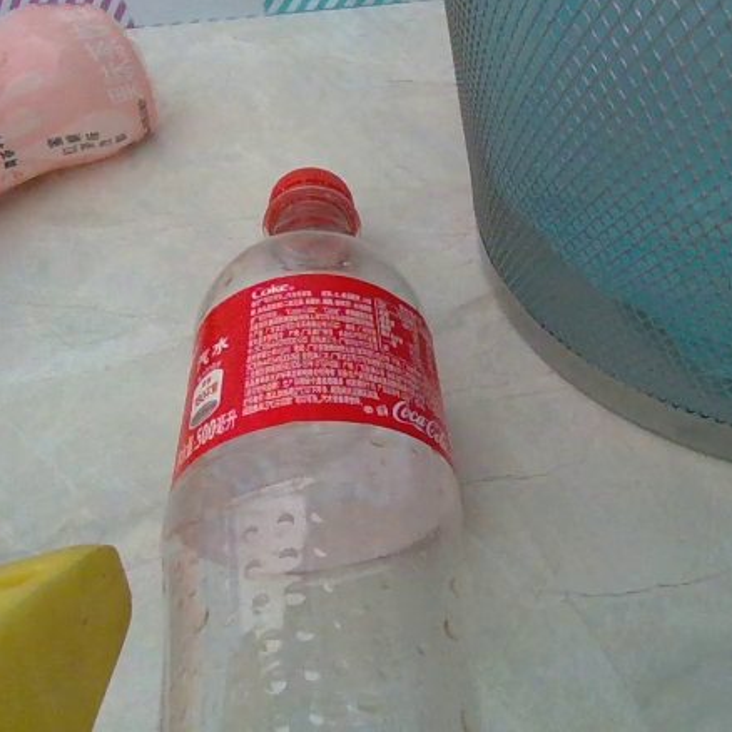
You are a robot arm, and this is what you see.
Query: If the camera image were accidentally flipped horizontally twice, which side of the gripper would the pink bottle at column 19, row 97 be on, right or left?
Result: left
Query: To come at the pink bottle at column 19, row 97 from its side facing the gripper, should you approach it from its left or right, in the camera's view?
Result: right
